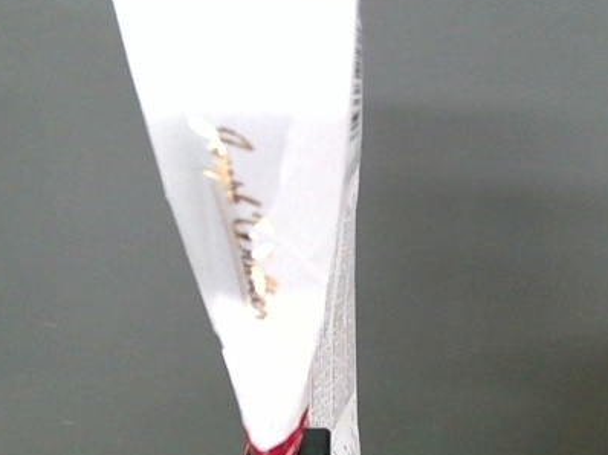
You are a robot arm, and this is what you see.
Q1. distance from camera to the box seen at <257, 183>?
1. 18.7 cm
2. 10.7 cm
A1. 2

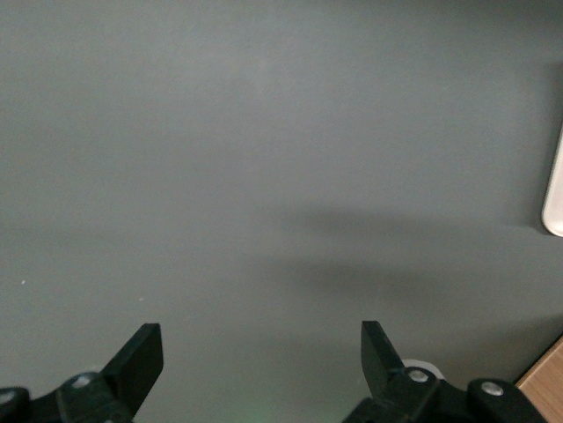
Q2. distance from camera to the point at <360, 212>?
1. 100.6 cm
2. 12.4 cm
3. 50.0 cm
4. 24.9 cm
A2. 3

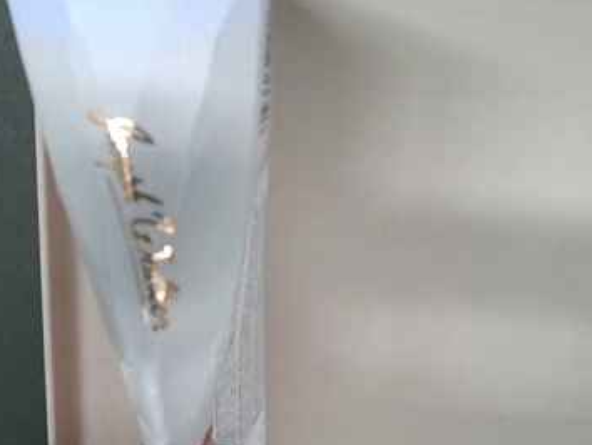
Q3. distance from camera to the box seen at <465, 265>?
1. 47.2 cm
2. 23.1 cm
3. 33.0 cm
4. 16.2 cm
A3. 2

